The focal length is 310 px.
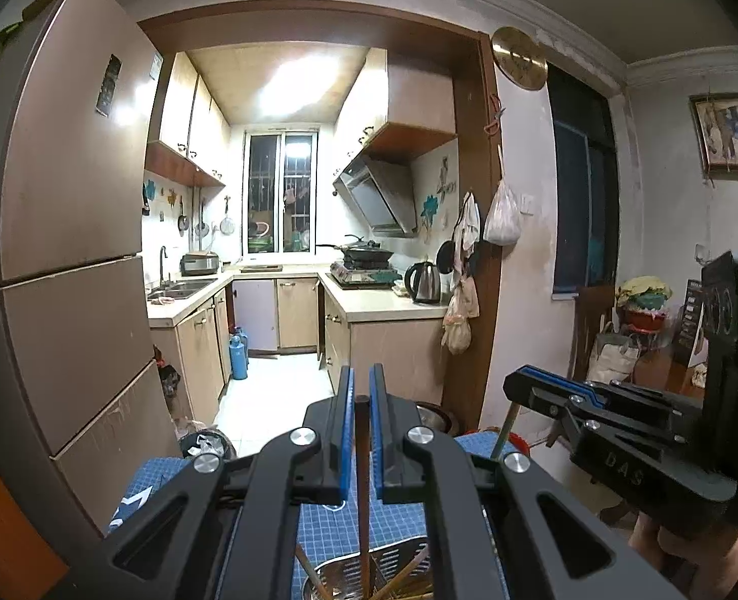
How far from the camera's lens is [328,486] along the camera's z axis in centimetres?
6.6

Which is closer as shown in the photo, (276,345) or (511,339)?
(511,339)

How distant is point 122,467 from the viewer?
521mm

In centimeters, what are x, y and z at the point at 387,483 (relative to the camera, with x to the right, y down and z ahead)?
(0.5, 4.4, 6.5)

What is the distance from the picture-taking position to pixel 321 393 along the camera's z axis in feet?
7.164

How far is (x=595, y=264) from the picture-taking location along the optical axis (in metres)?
1.530

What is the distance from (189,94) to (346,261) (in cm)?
164.5

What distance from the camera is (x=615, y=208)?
1.520m

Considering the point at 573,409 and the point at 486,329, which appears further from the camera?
the point at 486,329

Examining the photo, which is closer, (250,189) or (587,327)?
(587,327)

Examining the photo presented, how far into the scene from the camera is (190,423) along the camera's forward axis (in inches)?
50.61

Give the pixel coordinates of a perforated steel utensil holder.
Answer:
[402, 564]

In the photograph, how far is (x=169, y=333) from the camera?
1202 mm

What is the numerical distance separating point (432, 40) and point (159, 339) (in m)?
1.862

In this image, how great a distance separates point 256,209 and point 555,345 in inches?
116.44

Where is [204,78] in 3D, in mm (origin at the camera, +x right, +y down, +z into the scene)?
(-1177, -1603, 1580)

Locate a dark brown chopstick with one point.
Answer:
(362,483)

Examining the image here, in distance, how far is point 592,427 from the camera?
9.3 centimetres

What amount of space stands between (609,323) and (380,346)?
1.334 m
